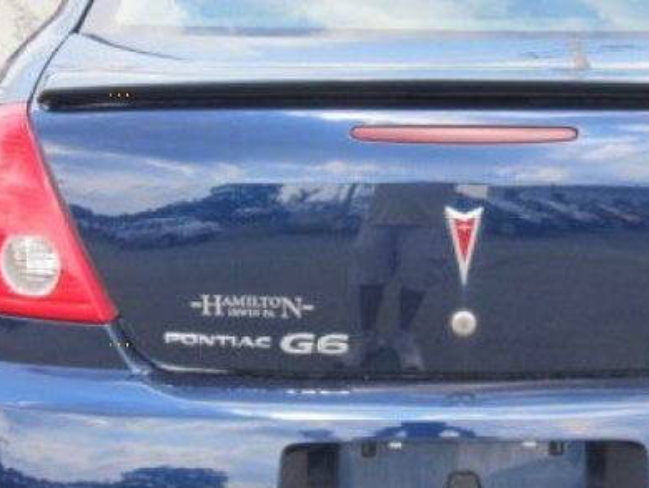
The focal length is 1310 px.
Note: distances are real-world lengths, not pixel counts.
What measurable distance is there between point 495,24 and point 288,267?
748mm

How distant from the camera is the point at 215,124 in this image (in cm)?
196

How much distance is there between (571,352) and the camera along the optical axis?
193cm

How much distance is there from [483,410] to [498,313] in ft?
0.47

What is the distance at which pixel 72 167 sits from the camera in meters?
1.99

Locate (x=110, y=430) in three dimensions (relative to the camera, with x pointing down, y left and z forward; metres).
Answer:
(0.27, 0.31, 1.93)

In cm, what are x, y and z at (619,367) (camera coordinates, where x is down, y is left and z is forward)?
(19, -44, 194)

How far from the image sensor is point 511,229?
189cm

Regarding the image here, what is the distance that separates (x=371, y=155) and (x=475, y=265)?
0.72 feet

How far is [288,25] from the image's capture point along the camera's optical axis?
2.38m

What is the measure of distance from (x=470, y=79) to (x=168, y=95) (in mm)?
450

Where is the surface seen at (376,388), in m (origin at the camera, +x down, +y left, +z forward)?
(0.21, -0.08, 1.94)

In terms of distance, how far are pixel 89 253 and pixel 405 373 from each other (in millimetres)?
503

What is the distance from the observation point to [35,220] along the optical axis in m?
2.02

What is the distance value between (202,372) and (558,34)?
2.97 feet

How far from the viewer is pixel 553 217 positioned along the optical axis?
6.20 ft

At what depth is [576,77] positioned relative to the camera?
6.45ft

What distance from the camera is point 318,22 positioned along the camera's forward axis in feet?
7.88
